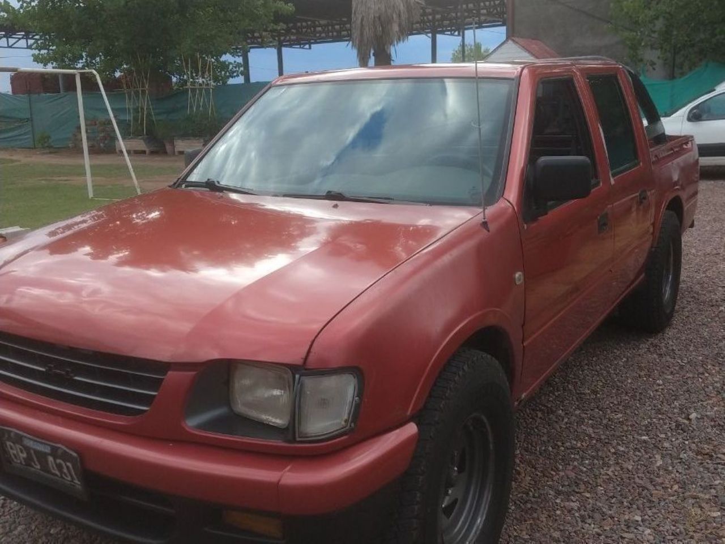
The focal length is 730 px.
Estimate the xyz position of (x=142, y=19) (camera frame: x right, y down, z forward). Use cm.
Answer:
(-645, -740, 2142)

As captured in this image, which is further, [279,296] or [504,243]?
[504,243]

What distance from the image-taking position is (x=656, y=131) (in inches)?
195

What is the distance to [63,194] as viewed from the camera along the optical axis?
13031 mm

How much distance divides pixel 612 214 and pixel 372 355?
7.17 ft

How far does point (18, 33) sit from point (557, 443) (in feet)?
121

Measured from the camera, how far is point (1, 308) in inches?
87.1

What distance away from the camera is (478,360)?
2309 millimetres

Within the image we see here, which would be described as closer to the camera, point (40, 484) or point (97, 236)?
point (40, 484)

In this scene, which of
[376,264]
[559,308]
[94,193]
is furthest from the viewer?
[94,193]

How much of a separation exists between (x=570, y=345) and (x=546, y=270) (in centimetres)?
66

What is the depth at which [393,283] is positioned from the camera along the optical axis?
6.86 ft

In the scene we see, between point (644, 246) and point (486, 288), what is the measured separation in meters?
2.31

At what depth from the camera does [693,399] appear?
3.89 m

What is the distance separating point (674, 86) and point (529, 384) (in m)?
17.6

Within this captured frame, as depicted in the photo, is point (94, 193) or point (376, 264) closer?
point (376, 264)

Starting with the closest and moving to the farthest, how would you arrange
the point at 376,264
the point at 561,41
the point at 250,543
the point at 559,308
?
the point at 250,543
the point at 376,264
the point at 559,308
the point at 561,41

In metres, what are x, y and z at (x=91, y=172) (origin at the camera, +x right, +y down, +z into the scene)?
(-6.52, -2.38, 17.59)

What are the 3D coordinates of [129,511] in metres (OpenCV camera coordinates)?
(-0.66, 0.68, 2.08)

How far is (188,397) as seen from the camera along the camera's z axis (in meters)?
1.90

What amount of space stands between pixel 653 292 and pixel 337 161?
2.52 m

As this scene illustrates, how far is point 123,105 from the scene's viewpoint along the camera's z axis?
2505cm

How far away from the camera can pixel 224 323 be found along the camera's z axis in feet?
6.31
